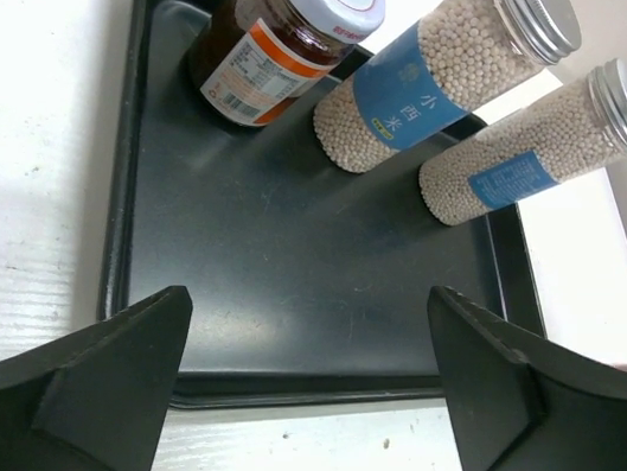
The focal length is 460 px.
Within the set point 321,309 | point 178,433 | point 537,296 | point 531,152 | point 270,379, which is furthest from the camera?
point 537,296

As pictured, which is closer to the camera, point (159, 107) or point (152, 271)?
point (152, 271)

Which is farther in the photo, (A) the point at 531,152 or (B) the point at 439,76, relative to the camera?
(A) the point at 531,152

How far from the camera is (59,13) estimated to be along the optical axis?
0.720ft

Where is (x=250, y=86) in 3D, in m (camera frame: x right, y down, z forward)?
(-0.031, -0.074, 0.232)

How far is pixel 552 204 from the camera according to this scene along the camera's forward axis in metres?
0.538

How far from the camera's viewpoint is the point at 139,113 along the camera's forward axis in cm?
22.4

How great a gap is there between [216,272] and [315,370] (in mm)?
75

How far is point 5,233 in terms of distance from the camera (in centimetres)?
17.6

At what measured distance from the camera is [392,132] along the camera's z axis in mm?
271

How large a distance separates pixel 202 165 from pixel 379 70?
112 mm

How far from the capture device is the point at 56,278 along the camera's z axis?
0.182 meters

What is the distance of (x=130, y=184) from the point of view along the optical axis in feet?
0.685

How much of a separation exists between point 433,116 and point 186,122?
13.3 centimetres

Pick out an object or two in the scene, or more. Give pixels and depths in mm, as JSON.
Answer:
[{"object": "red-labelled jar", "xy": [277, 43], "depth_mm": 208}]

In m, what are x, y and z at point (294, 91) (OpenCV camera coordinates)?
(-0.010, -0.074, 0.239)

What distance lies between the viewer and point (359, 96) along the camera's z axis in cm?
27.1

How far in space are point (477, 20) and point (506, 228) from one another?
0.764 feet
